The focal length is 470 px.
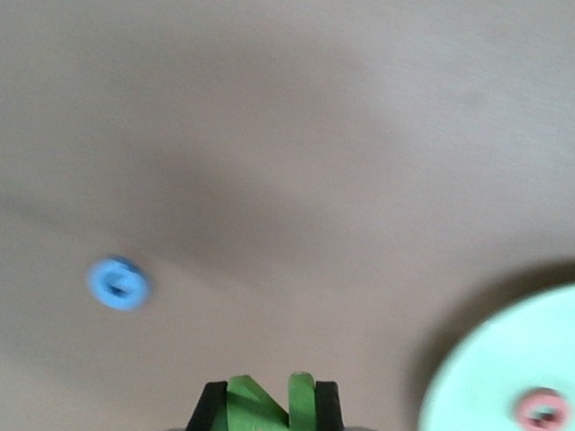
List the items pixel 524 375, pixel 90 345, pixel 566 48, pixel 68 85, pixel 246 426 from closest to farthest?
pixel 246 426 → pixel 566 48 → pixel 68 85 → pixel 524 375 → pixel 90 345

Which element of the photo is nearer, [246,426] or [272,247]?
[246,426]

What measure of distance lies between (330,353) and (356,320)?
29 millimetres

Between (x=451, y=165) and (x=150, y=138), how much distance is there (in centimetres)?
16.6

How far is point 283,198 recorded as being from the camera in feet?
0.865

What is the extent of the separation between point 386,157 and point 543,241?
0.102 m

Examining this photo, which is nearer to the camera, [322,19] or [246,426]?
[246,426]

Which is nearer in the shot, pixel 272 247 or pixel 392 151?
pixel 392 151

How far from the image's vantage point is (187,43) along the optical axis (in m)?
0.245

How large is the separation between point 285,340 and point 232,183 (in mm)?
105

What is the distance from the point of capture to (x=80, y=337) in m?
0.305

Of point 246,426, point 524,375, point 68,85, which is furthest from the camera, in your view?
point 524,375

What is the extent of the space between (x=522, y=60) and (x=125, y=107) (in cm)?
20.9

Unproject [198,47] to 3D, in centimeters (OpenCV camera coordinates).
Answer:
(-4.6, -8.7, 24.5)

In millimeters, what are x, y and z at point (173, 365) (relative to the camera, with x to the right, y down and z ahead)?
(-76, 100, 305)

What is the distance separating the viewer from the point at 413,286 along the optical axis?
10.71 inches

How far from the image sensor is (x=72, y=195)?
0.904 feet

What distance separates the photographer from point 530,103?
0.236m

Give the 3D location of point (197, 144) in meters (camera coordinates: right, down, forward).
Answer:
(-0.050, -0.039, 0.259)

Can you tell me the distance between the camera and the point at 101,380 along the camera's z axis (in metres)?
0.314

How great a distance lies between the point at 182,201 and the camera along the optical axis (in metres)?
0.270

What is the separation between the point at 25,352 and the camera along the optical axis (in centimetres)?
31.3

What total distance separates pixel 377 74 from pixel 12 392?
322 millimetres
